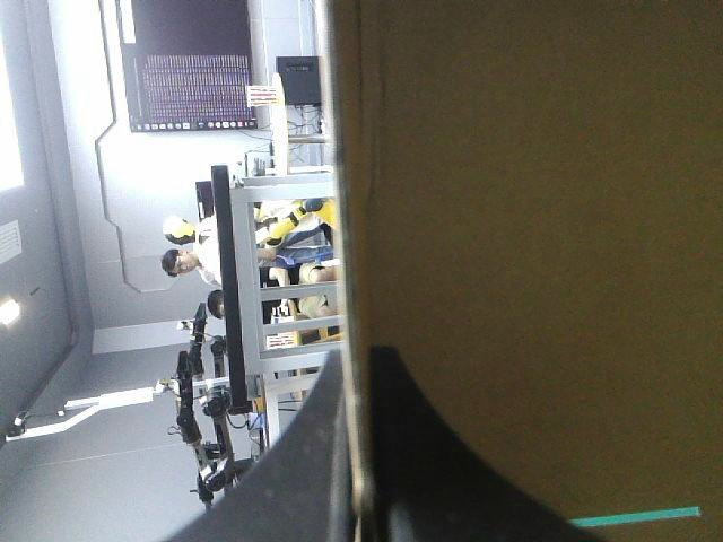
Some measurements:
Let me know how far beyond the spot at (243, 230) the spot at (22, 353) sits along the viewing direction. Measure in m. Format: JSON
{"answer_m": 2.66}
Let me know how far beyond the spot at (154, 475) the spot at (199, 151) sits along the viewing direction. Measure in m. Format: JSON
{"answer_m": 1.20}
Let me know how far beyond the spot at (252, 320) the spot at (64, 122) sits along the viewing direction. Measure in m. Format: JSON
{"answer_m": 3.03}
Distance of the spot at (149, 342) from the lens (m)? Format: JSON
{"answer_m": 5.18}
